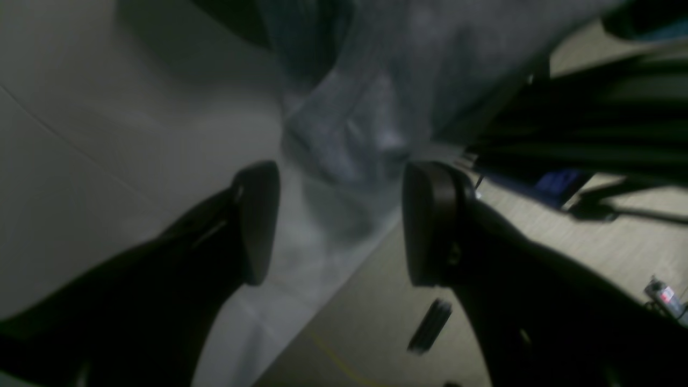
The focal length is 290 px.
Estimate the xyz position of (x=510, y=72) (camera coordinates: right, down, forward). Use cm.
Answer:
(9.3, -7.2, 16.8)

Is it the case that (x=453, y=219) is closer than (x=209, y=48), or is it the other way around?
(x=453, y=219)

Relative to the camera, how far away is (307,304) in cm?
20.3

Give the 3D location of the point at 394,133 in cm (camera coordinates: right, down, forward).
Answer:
(2.6, -3.7, 17.2)

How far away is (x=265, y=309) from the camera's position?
0.662 feet

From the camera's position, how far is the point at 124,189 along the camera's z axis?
0.177m

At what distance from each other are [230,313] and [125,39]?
17.6 cm

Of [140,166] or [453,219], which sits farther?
[140,166]

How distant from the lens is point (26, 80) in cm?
15.9

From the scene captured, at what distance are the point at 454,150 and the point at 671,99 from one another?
0.423 feet

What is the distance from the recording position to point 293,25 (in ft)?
0.506

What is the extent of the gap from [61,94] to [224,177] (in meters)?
0.099

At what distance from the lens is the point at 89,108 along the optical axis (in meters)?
0.164

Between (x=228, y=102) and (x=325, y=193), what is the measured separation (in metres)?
0.077

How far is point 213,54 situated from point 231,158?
5.8 cm

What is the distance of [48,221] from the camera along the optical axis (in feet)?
0.592

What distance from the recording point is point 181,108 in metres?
0.167

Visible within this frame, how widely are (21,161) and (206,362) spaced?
0.175 meters

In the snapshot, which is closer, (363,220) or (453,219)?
(453,219)

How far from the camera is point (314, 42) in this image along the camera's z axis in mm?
160

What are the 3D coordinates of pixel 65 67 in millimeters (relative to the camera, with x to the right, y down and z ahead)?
(-157, -71, 158)
